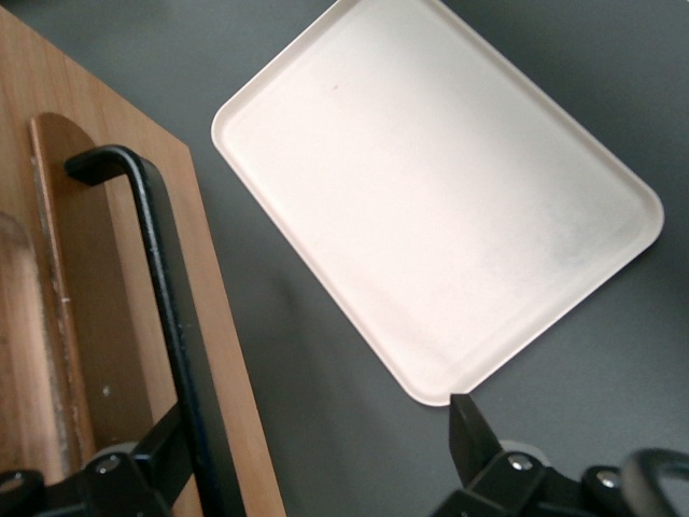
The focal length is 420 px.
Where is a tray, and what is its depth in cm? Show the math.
Position in the image: (448, 204)
Opposite edges: (312, 24), (553, 321)
Span in the image = √((553 − 312)² + (321 − 24)²) = 382 px
Real span ≈ 37.9 cm
Distance = focal length × real span ÷ span in the image = 420 × 37.9 ÷ 382 = 41.7 cm
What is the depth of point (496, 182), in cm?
38.4
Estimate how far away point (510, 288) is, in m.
0.37
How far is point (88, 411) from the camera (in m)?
0.14
